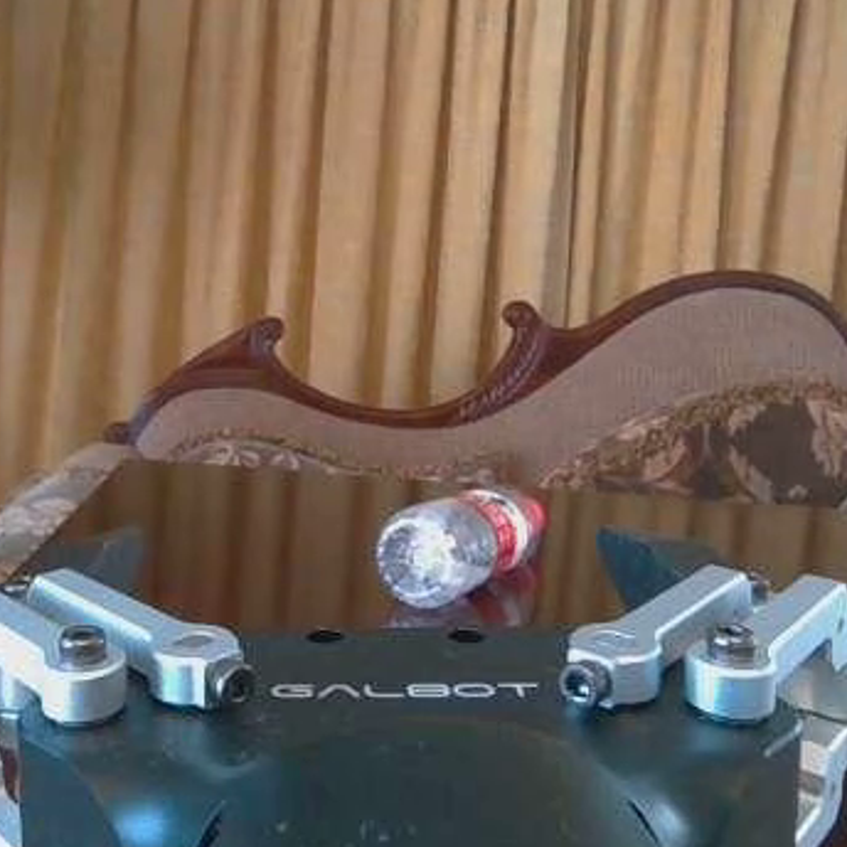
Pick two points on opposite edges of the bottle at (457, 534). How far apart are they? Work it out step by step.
True size ≈ 6.0 cm
Edge pixels: (439, 498), (481, 581)
Apparent size = √((481 - 439)² + (581 - 498)²) = 93 px
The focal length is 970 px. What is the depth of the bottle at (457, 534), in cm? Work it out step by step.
Depth = focal length × true size / apparent size = 970 × 6.0 / 93 = 62.6 cm
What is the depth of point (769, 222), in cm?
278.4
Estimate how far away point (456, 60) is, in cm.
268.0
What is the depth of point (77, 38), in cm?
266.8
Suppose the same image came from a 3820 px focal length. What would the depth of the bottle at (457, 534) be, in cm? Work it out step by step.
Depth = focal length × true size / apparent size = 3820 × 6.0 / 93 = 246.5 cm
